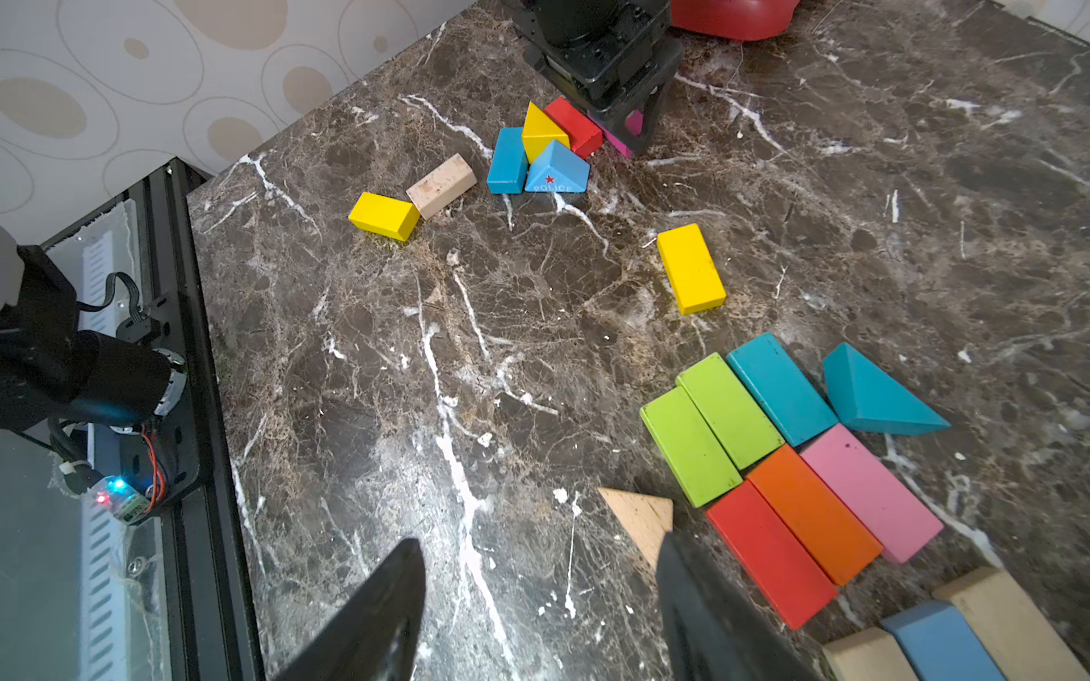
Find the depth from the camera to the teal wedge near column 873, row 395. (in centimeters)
20.1
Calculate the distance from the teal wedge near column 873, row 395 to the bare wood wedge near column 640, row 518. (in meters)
0.137
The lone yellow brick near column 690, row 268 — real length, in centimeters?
6.2
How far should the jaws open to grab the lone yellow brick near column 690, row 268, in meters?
0.032
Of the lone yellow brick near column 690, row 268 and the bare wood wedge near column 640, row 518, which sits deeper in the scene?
lone yellow brick
